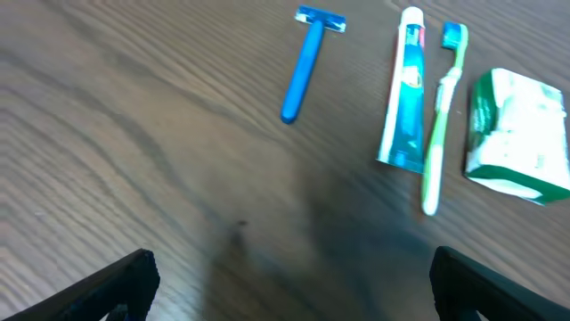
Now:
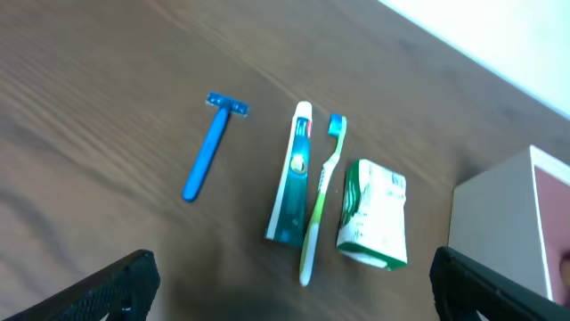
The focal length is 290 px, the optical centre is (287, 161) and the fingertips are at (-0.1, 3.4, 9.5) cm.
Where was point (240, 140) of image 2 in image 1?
[338, 56]
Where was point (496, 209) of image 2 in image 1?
out of view
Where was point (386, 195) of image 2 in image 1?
[538, 109]
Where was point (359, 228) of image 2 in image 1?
[502, 148]
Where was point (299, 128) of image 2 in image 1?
[410, 37]
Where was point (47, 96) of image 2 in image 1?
[140, 24]
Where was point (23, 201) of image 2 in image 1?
[132, 123]
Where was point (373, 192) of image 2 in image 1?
[518, 105]
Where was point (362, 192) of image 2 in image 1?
[500, 107]
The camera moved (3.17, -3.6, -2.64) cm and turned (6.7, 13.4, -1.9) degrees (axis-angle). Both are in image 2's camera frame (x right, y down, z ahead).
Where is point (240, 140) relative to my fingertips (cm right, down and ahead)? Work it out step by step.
In image 1: (338, 56)
Lens distortion: small
Corrected for the turn = (338, 56) rotated by (-6.7, -13.4, 1.9) degrees = (272, 95)
Shift in y = 95 − 140 = -45 px
Pixels from centre = 95 − 161 = -66 px
Depth = (focal length × move down − pixels from centre × move ahead) ÷ shift = (290 × (-3.6) − (-66) × (-2.64)) ÷ (-45) = (-1044 − 174.24) ÷ (-45) = -1218.24 ÷ (-45) = 27.1 cm
Right of the camera = (x − centre x) × depth ÷ focal length = (240 − 287) × 27.1 ÷ 290 = -4.4 cm
Down from the camera = (y − centre y) × depth ÷ focal length = (140 − 161) × 27.1 ÷ 290 = -2.0 cm
Offset = (right, down, depth) − fingertips = (-4.4, -2.0, 27.1) − (-0.1, 3.4, 9.5) = (-4.3, -5.4, 17.6) cm
Would the fingertips close on that exact spot? no
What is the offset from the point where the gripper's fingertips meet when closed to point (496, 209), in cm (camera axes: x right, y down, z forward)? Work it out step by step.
In image 1: out of view, so can't triangulate
Depth ≈ 25.1 cm
Right of the camera ≈ 18.4 cm
Down from the camera ≈ 4.3 cm
Offset = (right, down, depth) − fingertips = (18.4, 4.3, 25.1) − (-0.1, 3.4, 9.5) = (18.5, 0.9, 15.6) cm
Would the fingertips close on that exact spot? no
